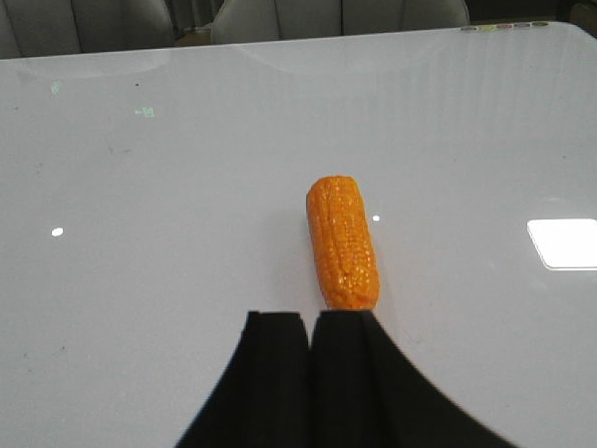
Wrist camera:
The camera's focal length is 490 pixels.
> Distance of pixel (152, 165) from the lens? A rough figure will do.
52 centimeters
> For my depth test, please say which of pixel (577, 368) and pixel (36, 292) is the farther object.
Pixel (36, 292)
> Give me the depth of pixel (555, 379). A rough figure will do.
27 centimeters
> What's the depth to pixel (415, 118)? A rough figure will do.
56 centimeters
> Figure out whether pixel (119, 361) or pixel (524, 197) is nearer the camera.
Pixel (119, 361)
